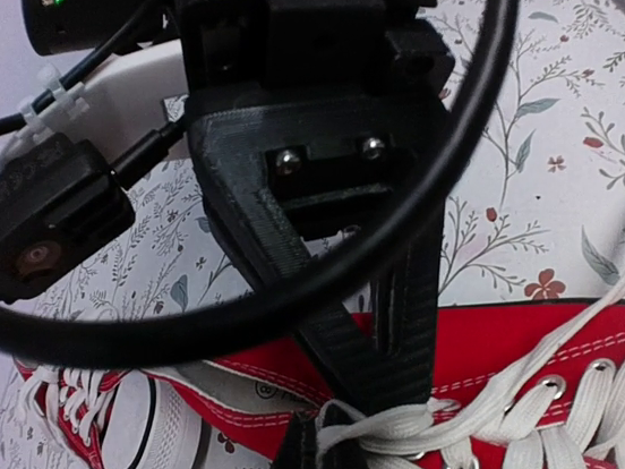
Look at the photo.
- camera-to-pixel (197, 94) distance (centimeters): 8.8
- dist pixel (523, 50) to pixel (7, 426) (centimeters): 64.0
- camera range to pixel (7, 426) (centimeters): 32.8
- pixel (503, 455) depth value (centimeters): 7.9
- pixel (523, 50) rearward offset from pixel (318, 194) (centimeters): 11.9
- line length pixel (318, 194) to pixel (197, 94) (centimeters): 4.0
